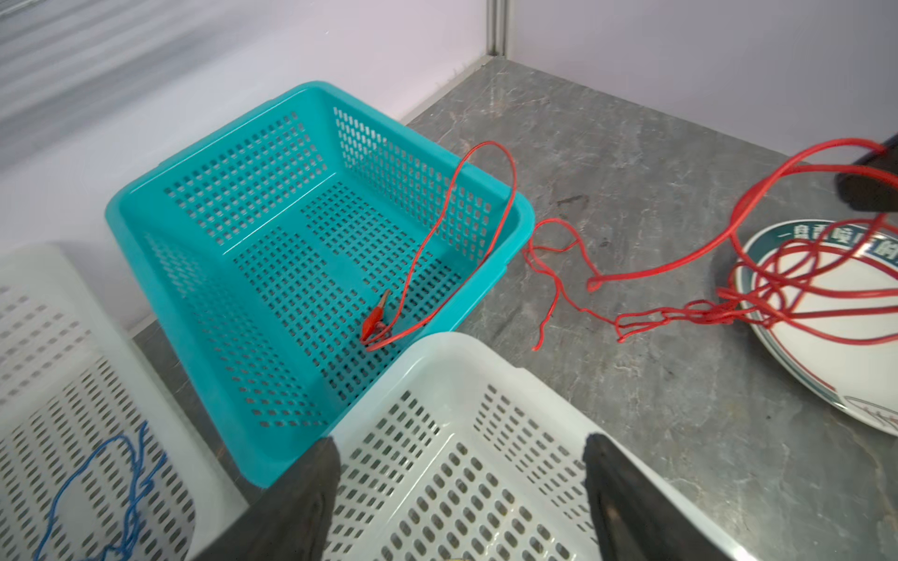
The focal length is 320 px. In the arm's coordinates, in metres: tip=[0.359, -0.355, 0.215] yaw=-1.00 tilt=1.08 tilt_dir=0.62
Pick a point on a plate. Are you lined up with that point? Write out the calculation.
Plate: at (821, 357)
Spot straight below the gripper: (476, 491)
Gap right in the picture ≈ 0.310 m
Gap up in the picture ≈ 0.089 m
Picture right, in the arm's axes = (cos(yaw), sin(yaw)) = (cos(-1.00), sin(-1.00)) = (0.540, -0.841)
Picture up, in the arm's axes = (-sin(yaw), cos(yaw)) = (0.841, 0.540)
Move = gap right × picture right + gap up × picture up = 0.310 × (0.540, -0.841) + 0.089 × (0.841, 0.540) = (0.242, -0.213) m
New position = tip + move = (0.359, -0.355) + (0.242, -0.213) = (0.601, -0.568) m
Distance to move = √(0.242² + (-0.213)²) = 0.322 m
Lined up (within 0.02 m)? 0.322 ≥ 0.02, so no
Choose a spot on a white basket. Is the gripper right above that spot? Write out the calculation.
White basket: at (82, 388)
Spot straight below the gripper: (476, 491)
Gap right in the picture ≈ -0.399 m
Gap up in the picture ≈ 0.089 m
Picture right, in the arm's axes = (cos(yaw), sin(yaw)) = (cos(-1.00), sin(-1.00)) = (0.540, -0.841)
Picture up, in the arm's axes = (-sin(yaw), cos(yaw)) = (0.841, 0.540)
Move = gap right × picture right + gap up × picture up = -0.399 × (0.540, -0.841) + 0.089 × (0.841, 0.540) = (-0.141, 0.384) m
New position = tip + move = (0.359, -0.355) + (-0.141, 0.384) = (0.218, 0.029) m
Distance to move = √((-0.141)² + 0.384²) = 0.409 m
Lined up (within 0.02 m)? 0.409 ≥ 0.02, so no
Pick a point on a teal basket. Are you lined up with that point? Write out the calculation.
Teal basket: at (269, 230)
Spot straight below the gripper: (476, 491)
Gap right in the picture ≈ -0.257 m
Gap up in the picture ≈ 0.273 m
Picture right, in the arm's axes = (cos(yaw), sin(yaw)) = (cos(-1.00), sin(-1.00)) = (0.540, -0.841)
Picture up, in the arm's axes = (-sin(yaw), cos(yaw)) = (0.841, 0.540)
Move = gap right × picture right + gap up × picture up = -0.257 × (0.540, -0.841) + 0.273 × (0.841, 0.540) = (0.091, 0.364) m
New position = tip + move = (0.359, -0.355) + (0.091, 0.364) = (0.450, 0.009) m
Distance to move = √(0.091² + 0.364²) = 0.375 m
Lined up (within 0.02 m)? 0.375 ≥ 0.02, so no
